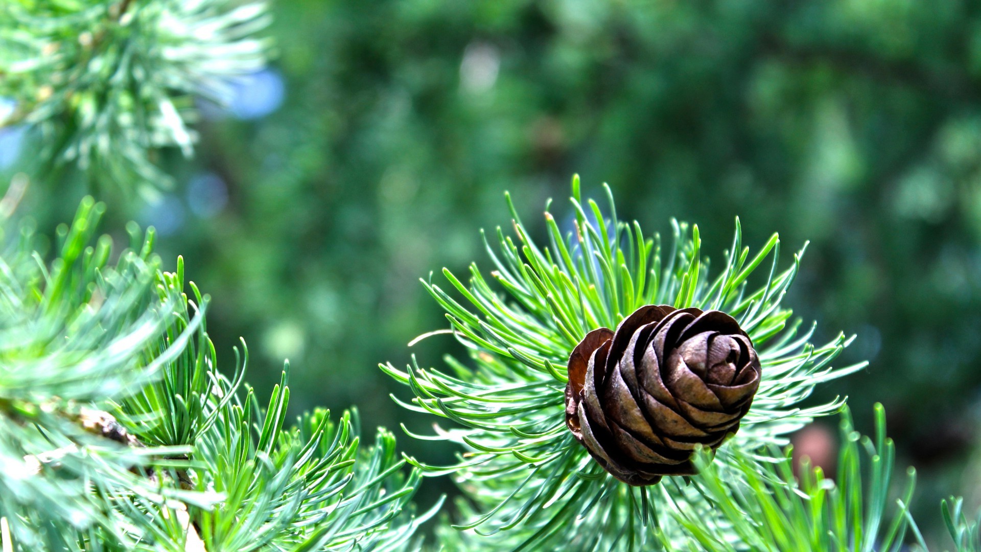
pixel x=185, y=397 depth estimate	0.13 metres
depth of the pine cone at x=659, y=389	0.13 metres
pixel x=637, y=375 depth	0.13 metres
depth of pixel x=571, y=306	0.15 metres
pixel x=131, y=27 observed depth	0.19 metres
